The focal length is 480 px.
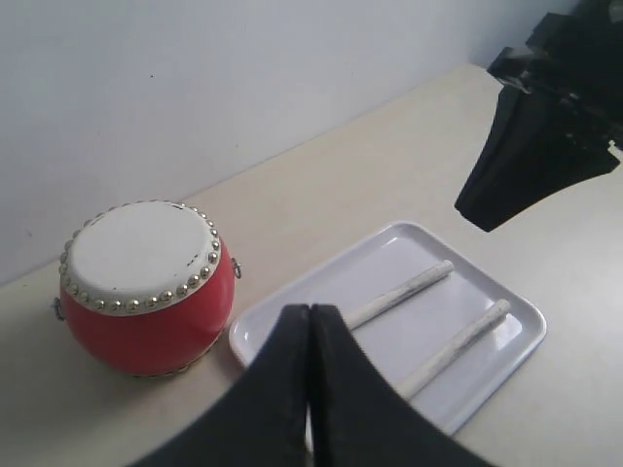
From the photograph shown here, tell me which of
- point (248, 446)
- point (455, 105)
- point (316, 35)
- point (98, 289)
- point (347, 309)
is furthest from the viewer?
point (455, 105)

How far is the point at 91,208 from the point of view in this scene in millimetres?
505

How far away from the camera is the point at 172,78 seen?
0.48 metres

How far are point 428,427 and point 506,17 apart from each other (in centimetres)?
100.5

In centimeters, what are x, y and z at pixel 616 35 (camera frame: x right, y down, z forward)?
(13.1, -7.5, 20.6)

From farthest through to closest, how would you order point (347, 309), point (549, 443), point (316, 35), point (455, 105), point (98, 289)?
point (455, 105) → point (316, 35) → point (347, 309) → point (549, 443) → point (98, 289)

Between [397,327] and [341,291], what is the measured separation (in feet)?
0.22

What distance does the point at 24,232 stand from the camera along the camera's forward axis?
466 mm

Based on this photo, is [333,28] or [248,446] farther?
[333,28]

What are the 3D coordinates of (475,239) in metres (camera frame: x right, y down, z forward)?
(0.191, 0.032, 0.553)

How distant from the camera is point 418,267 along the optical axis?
20.33 inches

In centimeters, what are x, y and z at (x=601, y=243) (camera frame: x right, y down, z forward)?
(33.5, 3.7, 55.7)

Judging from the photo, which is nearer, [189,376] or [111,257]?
[111,257]

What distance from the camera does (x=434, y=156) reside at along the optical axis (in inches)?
26.73

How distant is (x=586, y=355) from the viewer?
1.454 feet

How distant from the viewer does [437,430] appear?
68 millimetres

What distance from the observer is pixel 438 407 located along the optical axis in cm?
39.9

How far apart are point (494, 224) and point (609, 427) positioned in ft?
0.85

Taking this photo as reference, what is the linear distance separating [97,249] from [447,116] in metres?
0.58

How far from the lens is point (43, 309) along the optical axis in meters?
0.46

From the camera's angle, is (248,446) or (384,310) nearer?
(248,446)

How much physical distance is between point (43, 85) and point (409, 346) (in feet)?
1.28

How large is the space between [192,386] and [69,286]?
0.13 m
